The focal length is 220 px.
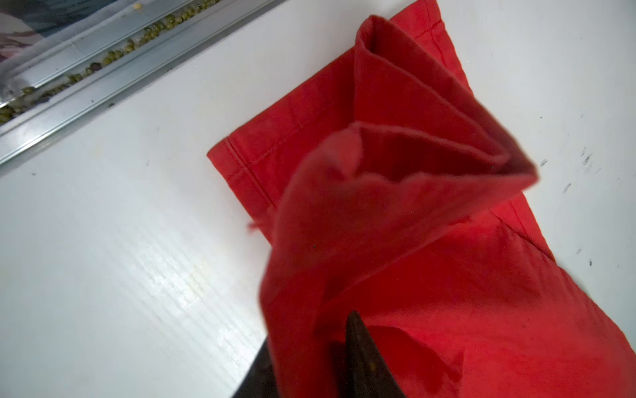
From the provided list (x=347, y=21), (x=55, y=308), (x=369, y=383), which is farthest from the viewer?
(x=347, y=21)

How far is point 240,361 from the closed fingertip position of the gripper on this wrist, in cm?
7.5

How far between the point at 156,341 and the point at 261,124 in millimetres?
126

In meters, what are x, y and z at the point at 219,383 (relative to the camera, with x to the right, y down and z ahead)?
(-0.058, 0.105, 0.132)

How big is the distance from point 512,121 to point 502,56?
50 millimetres

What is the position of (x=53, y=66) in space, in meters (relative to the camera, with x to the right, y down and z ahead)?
(-0.168, -0.076, 0.142)

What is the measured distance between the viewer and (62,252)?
0.108m

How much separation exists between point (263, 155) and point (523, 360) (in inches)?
9.74

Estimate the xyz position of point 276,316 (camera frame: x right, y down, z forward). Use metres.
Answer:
(-0.014, 0.040, 0.078)

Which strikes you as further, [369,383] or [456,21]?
[456,21]

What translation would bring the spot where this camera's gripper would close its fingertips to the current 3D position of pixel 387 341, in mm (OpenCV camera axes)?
(44, 33, 43)

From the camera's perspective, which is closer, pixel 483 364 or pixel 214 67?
pixel 214 67

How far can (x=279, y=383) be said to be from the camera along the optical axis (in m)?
0.060

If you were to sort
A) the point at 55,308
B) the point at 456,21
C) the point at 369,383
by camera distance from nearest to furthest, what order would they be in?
the point at 369,383 < the point at 55,308 < the point at 456,21

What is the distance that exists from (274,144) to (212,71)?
49 mm

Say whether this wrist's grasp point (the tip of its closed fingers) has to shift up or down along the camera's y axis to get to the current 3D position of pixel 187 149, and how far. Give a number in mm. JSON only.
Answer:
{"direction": "up", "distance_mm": 73}

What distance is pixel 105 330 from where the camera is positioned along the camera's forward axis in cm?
11.5

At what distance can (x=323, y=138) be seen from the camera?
0.451ft

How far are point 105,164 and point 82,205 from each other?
2.2cm

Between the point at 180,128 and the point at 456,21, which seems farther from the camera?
the point at 456,21

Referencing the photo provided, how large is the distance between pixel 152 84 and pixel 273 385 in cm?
13.7

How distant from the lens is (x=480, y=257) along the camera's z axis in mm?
169

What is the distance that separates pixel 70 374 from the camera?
11.2cm

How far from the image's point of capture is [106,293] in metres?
0.114

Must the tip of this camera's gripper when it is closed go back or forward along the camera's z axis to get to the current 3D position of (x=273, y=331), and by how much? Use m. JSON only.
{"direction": "back", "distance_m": 0.021}

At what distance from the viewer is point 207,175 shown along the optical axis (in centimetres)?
12.4

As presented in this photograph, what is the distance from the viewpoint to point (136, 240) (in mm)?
117
